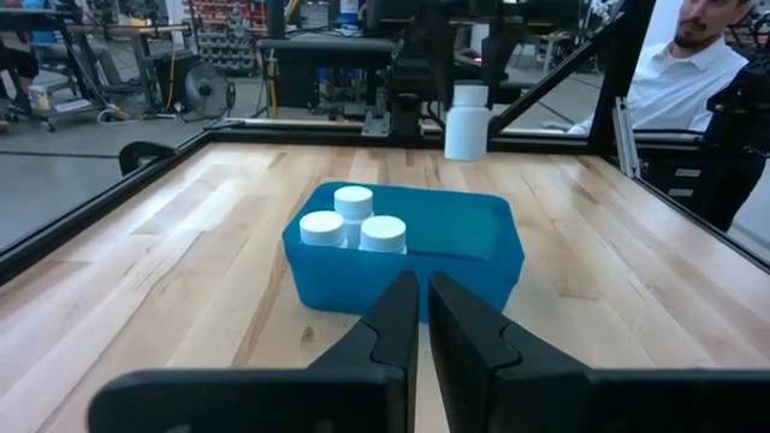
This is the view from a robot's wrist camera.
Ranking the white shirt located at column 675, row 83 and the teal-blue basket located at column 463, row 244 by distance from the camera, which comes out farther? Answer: the white shirt
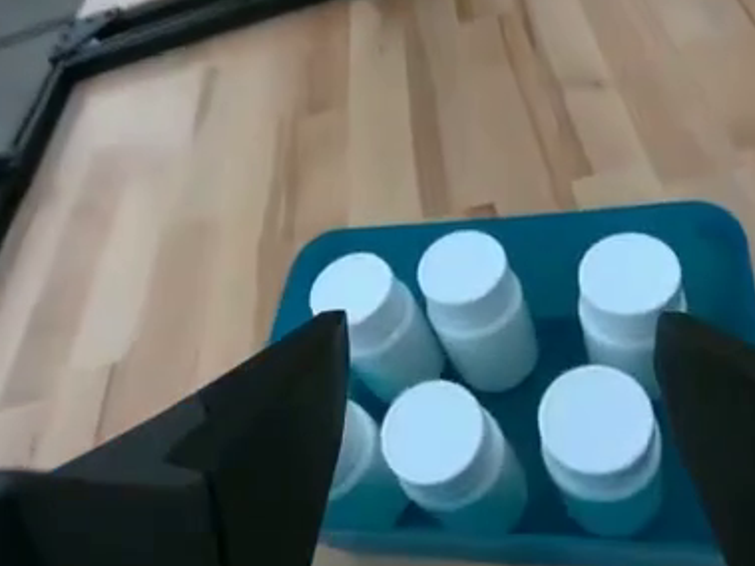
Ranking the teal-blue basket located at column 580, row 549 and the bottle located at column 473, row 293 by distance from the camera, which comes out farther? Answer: the bottle
